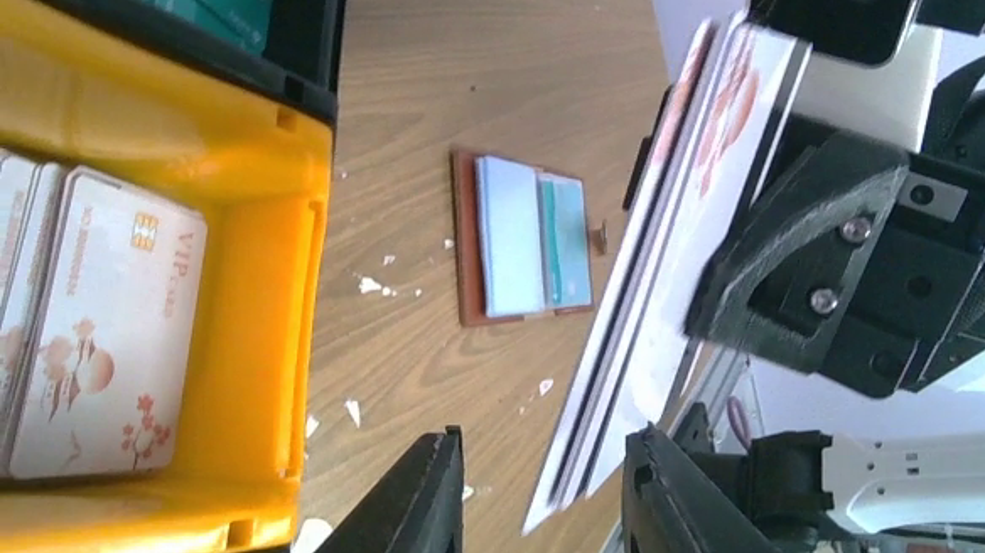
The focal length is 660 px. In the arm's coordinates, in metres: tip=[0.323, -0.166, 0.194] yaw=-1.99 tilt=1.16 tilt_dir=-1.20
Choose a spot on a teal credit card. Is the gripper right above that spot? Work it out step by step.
Teal credit card: pixel (560, 193)
Going straight down, the gripper lands at: (38, 447)
Offset right in the image ≈ 0.305 m
Offset up in the image ≈ 0.160 m
Image right, in the arm's axes = (cos(yaw), sin(yaw)) = (cos(-1.99), sin(-1.99)) = (-0.407, -0.913)
Image up, in the arm's axes = (-sin(yaw), cos(yaw)) = (0.913, -0.407)
Move = offset right * image right + offset up * image up = 0.305 * (-0.407, -0.913) + 0.160 * (0.913, -0.407) = (0.022, -0.344) m
New position = tip + move = (0.323, -0.166) + (0.022, -0.344) = (0.345, -0.510) m
Length of the move = sqrt(0.022^2 + (-0.344)^2) = 0.345 m
Lined up (within 0.02 m)? 0.345 >= 0.02, so no
